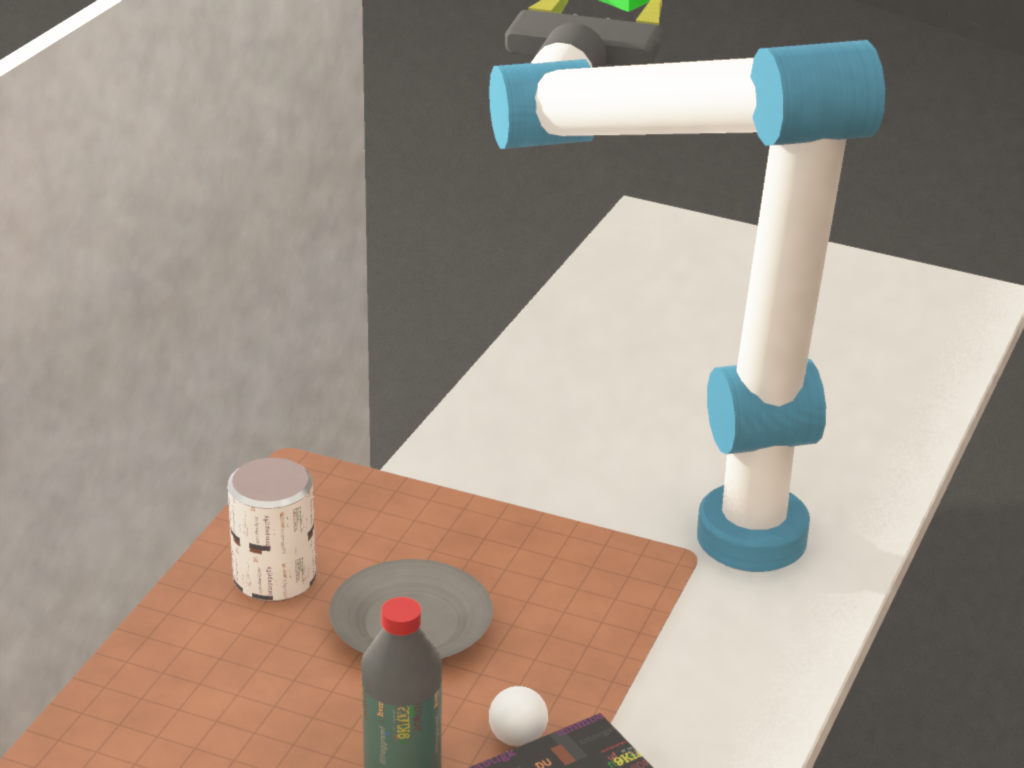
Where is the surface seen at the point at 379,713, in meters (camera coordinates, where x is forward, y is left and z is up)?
(1.620, 0.102, -0.253)

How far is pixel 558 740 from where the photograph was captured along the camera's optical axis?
1676mm

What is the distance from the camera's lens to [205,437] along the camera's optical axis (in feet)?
8.138

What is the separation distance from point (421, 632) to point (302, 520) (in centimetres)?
26.4

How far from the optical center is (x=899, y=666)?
111.05 inches

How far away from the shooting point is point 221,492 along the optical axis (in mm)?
2553

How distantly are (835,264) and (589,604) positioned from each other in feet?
2.294

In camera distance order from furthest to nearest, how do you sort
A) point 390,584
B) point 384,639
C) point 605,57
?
point 605,57
point 390,584
point 384,639

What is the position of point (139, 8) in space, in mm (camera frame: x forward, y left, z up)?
(2124, 375, 378)

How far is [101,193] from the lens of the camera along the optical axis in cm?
214.3

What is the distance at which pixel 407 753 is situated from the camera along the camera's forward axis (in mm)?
1637

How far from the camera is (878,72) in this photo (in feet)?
5.432

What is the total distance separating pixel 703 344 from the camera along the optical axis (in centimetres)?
226.4

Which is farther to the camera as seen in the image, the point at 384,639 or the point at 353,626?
the point at 353,626

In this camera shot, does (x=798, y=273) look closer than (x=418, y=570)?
Yes

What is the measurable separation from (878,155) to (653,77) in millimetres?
2378

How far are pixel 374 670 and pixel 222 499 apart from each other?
0.987m
